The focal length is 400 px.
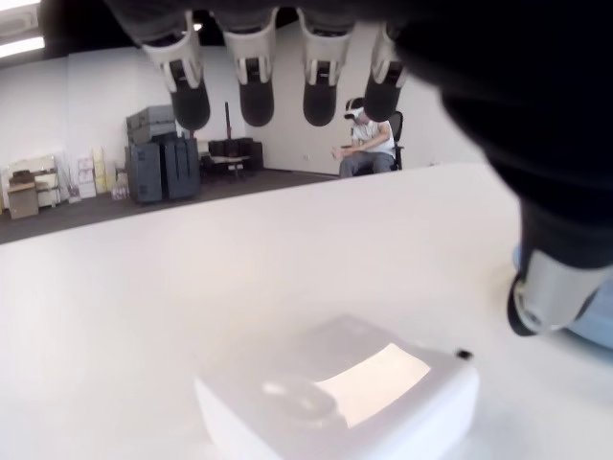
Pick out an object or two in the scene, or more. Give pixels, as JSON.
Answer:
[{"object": "seated person", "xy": [366, 148]}]

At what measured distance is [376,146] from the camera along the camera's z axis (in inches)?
154.37
